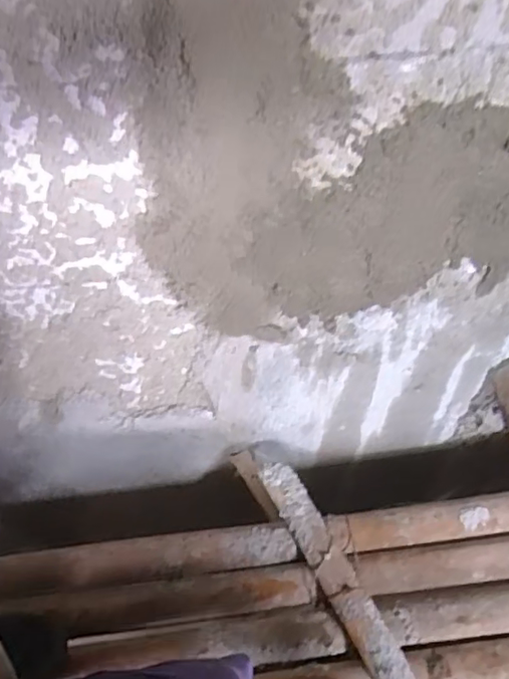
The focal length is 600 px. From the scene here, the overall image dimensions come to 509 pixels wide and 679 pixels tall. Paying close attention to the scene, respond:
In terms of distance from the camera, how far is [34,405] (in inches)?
29.12

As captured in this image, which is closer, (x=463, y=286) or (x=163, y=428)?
(x=463, y=286)

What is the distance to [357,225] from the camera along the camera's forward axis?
55.6 cm

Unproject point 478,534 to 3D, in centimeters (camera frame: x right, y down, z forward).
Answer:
(27.7, 24.2, 72.5)

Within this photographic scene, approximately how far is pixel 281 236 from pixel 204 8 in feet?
0.67

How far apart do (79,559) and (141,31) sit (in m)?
0.59

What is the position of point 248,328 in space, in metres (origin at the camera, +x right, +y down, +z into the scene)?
(-0.006, -0.010, 0.649)

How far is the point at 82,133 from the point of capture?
0.47 metres

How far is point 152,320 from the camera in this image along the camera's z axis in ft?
2.12

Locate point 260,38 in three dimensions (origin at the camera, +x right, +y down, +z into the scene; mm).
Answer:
(4, -201, 419)

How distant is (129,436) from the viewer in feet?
2.62

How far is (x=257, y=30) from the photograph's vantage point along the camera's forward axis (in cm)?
41.5

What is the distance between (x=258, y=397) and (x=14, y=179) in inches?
14.93

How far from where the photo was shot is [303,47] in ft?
1.44

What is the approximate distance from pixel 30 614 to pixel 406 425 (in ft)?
1.80

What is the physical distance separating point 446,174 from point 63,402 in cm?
50.5

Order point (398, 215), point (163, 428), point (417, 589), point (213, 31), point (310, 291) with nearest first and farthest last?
point (213, 31) < point (398, 215) < point (310, 291) < point (417, 589) < point (163, 428)

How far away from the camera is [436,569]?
2.305 ft

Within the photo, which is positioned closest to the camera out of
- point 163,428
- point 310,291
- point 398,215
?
point 398,215

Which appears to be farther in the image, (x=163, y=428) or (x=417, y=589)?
(x=163, y=428)

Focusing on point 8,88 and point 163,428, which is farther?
point 163,428

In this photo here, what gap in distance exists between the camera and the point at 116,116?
1.540ft

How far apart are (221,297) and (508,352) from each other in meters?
0.37
